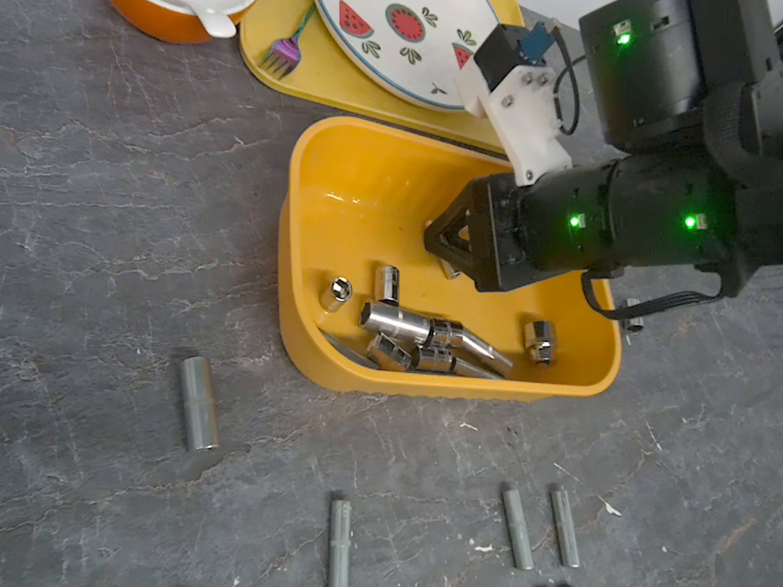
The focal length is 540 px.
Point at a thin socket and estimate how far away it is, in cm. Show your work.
Pixel: (194, 367)
Opposite edges: (194, 357), (204, 449)
Apparent span = sqrt((204 - 194)**2 + (449 - 357)**2) = 93 px
Actual span ~ 4.7 cm
Depth = focal length * actual span / apparent span = 540 * 4.7 / 93 = 27.3 cm
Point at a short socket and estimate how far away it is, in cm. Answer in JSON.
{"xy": [338, 291], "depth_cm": 35.2}
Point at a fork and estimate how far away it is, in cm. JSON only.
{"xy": [280, 61], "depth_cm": 41.2}
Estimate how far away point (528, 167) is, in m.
0.325
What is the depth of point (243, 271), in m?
0.344
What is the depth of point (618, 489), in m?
0.418
